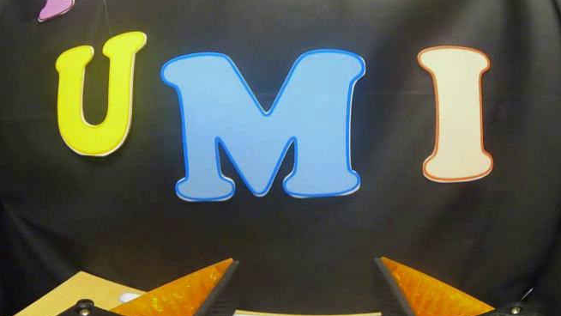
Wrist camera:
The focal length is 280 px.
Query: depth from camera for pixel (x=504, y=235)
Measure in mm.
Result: about 469 millimeters
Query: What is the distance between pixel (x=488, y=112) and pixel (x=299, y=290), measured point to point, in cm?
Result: about 57.7 centimeters
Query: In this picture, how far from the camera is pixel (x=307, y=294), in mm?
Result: about 520 millimeters
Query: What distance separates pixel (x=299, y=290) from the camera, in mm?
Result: about 519 millimeters
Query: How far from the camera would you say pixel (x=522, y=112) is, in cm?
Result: about 42.1 centimeters
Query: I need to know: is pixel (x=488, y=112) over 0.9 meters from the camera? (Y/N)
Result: N
